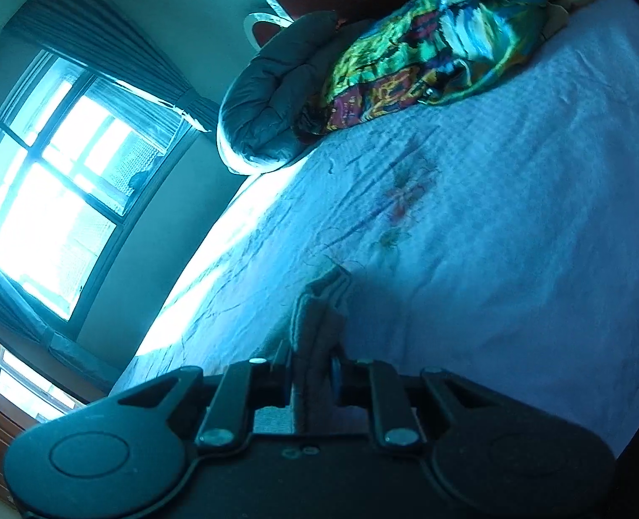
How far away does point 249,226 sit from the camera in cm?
67.1

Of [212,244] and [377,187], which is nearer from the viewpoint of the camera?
[377,187]

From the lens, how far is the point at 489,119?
0.224 m

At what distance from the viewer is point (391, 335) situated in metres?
0.180

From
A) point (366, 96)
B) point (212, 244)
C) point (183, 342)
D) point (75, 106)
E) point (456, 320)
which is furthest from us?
point (75, 106)

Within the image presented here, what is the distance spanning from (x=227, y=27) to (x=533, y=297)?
5.705 feet

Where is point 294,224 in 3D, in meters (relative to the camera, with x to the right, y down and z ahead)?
(-0.034, -0.049, 0.437)

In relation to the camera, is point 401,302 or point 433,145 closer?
point 401,302

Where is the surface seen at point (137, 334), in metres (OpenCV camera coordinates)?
(-1.118, 0.452, 1.653)

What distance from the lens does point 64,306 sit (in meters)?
1.621

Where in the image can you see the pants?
[316,320]

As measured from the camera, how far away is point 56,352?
1349 millimetres

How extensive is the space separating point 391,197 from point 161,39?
6.471 ft

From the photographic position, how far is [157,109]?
181.1cm

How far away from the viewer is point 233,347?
348 mm

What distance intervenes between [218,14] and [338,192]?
1465 millimetres

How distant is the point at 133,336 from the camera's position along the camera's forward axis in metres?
1.646

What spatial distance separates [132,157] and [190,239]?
91.1cm
